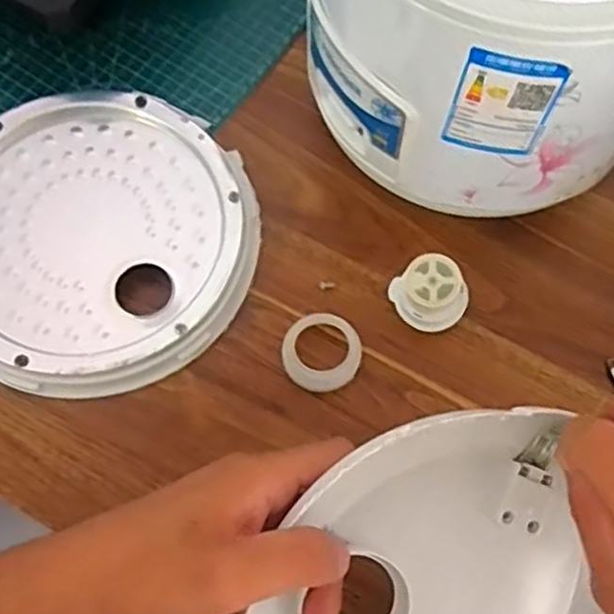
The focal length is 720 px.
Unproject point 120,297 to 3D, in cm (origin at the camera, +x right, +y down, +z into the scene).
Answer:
(-11.0, -0.3, 43.9)

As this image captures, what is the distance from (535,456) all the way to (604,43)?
0.175 meters

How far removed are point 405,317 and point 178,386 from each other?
5.48 inches

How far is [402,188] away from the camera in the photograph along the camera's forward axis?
42.5cm

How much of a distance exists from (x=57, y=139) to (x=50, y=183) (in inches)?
1.21

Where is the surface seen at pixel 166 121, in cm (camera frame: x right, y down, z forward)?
(-8.7, -11.3, 47.3)

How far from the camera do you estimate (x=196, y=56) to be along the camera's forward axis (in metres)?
0.517

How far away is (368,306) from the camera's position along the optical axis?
44.0 cm

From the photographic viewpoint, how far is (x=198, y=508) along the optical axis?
27.2 centimetres

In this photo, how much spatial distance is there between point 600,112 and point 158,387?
0.908 ft

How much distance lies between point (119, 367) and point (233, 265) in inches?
3.49

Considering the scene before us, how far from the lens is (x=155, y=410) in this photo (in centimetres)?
41.5

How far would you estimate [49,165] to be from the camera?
1.531 ft

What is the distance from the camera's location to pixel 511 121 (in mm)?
349

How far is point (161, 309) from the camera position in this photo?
43.1cm

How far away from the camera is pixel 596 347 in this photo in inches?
16.85

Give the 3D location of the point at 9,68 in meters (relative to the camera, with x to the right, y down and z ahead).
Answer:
(-0.199, -0.157, 0.518)

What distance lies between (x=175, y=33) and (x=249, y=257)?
18.3cm
